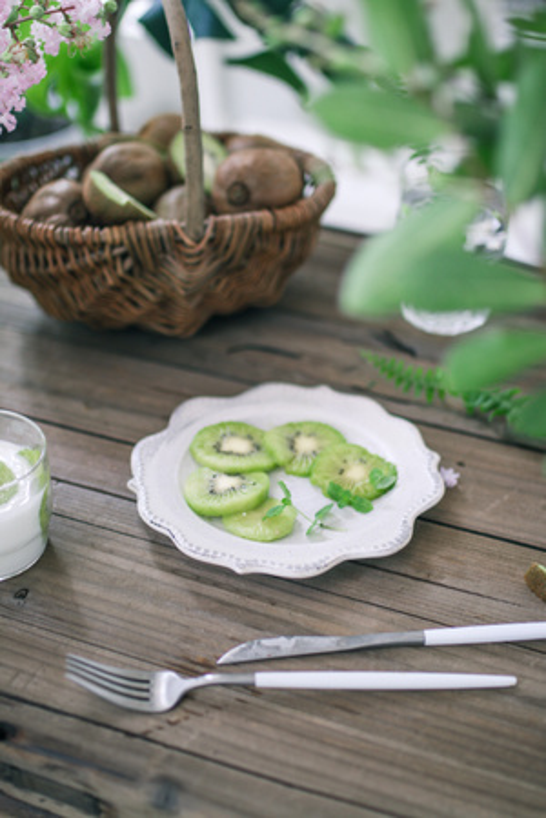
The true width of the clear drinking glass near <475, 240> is 7.7 cm.
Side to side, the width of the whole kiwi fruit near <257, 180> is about 4.2 cm.
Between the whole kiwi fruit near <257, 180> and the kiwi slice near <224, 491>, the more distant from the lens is the whole kiwi fruit.
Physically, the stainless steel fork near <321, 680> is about 22.0 cm in length.
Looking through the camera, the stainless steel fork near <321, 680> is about 64.6 cm away.
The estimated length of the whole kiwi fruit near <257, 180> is 6.3 cm.
